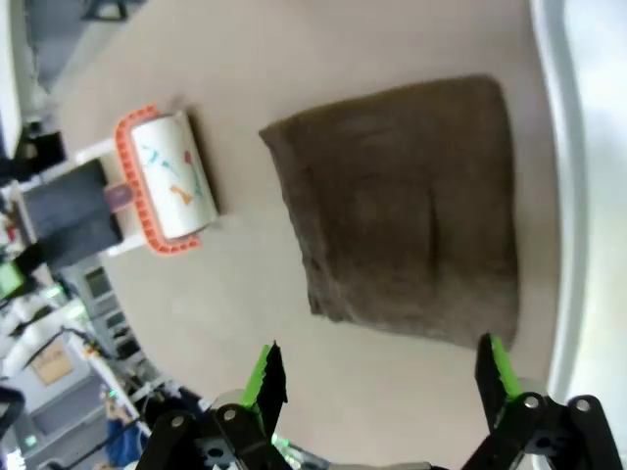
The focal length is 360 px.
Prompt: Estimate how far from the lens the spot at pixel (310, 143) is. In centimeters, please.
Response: Looks like 22.5 centimeters.

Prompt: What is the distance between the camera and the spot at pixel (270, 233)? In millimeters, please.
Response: Maybe 299 millimeters.

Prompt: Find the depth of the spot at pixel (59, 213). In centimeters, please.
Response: I'd estimate 26.1 centimeters.

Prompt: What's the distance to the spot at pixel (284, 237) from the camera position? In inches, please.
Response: That's 11.5 inches.

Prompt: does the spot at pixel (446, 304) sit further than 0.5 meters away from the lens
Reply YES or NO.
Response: NO

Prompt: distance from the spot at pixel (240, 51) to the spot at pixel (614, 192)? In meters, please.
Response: Looks like 0.263 meters.

